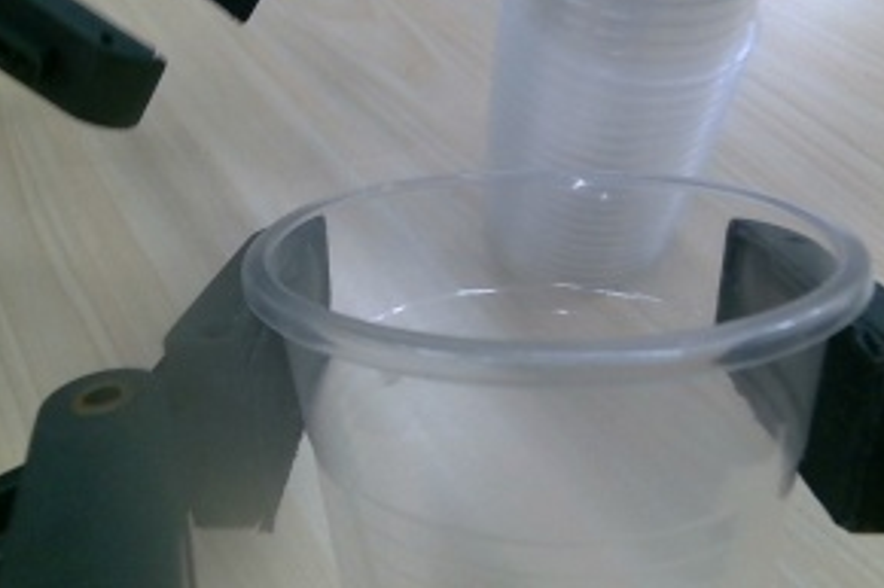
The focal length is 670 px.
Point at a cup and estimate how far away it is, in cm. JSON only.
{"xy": [559, 425], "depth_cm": 6.1}
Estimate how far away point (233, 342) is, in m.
0.072
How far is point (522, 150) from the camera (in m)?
0.197
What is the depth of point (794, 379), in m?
0.068
